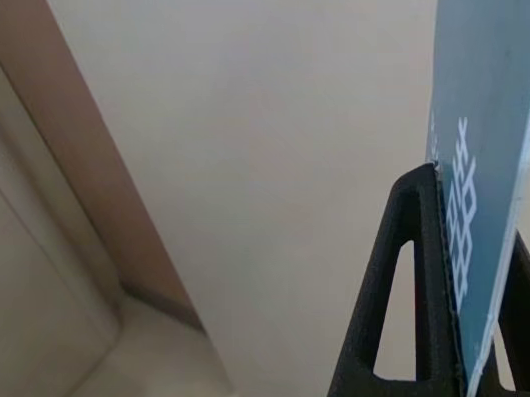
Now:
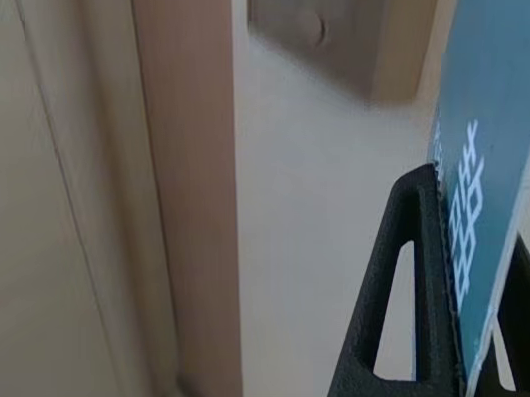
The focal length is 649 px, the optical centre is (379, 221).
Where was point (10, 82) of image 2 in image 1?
out of view
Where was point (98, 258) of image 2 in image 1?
out of view
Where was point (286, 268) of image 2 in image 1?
[82, 12]
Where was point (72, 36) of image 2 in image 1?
out of view
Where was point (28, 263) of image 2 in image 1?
out of view
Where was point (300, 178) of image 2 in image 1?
out of view
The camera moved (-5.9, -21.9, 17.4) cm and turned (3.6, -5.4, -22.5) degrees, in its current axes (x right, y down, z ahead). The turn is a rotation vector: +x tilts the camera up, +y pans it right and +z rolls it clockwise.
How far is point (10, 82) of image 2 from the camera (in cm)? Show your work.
In image 1: out of view, so can't triangulate
Estimated depth: about 52.7 cm
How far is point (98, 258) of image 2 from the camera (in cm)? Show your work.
In image 1: out of view, so can't triangulate
Estimated depth: about 71.1 cm
